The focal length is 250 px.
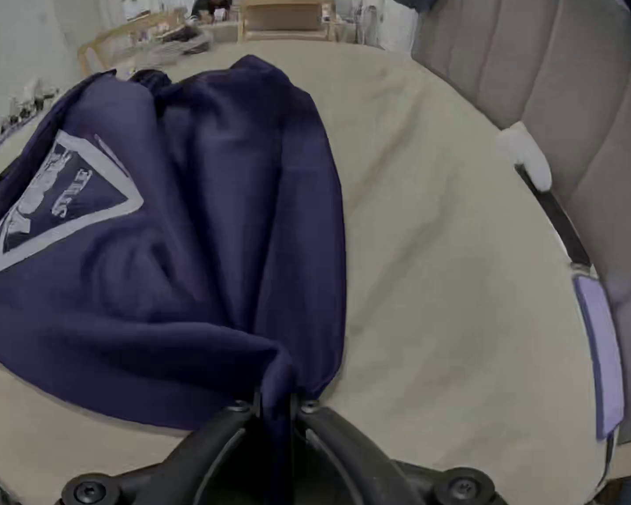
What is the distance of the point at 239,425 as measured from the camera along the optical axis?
0.068 metres

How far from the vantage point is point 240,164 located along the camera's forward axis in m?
0.146

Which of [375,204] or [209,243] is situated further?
[375,204]

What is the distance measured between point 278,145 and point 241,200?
0.184ft

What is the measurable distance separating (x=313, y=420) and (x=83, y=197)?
21.0 centimetres

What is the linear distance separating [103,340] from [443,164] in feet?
0.955

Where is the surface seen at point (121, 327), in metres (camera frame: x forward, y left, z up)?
(0.095, 0.096, -0.036)

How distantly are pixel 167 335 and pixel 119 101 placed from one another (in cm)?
22.5

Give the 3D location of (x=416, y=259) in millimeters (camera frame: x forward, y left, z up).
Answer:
(143, -61, -3)

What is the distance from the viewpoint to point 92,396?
8.6cm

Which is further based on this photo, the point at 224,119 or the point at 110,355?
the point at 224,119

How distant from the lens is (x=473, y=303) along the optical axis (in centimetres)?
13.1

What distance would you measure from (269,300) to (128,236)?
9.8cm

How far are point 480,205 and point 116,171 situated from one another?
0.960 ft

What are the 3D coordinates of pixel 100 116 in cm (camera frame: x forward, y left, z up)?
(15.3, 19.1, 13.8)

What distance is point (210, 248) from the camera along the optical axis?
0.127 m

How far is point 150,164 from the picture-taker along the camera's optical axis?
5.68 inches

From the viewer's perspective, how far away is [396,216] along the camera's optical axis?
0.161 meters

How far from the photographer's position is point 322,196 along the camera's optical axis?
6.02 inches

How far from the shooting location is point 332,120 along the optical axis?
0.236 meters

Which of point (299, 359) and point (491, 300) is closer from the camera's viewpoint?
point (299, 359)
